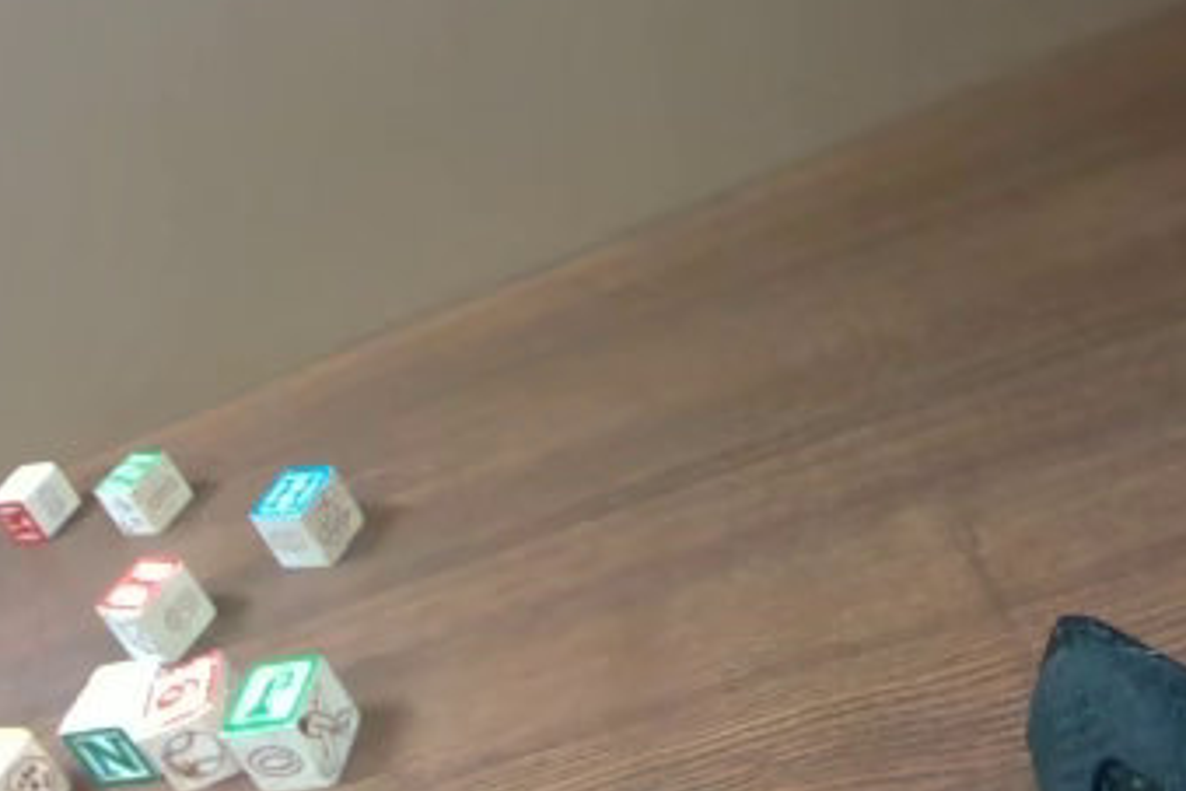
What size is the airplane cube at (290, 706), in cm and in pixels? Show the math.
Actual size: about 4.0 cm
Endpoints: (290, 659), (290, 789)
Size in pixels = 789 - 659 = 130 px
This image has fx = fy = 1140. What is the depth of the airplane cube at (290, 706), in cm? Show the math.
Depth = focal length * actual size / size in pixels = 1140 * 4.0 / 130 = 35.1 cm
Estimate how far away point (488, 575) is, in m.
0.423
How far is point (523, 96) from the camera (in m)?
0.607
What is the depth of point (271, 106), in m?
0.607
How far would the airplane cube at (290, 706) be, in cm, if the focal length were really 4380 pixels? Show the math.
Depth = focal length * actual size / size in pixels = 4380 * 4.0 / 130 = 134.8 cm
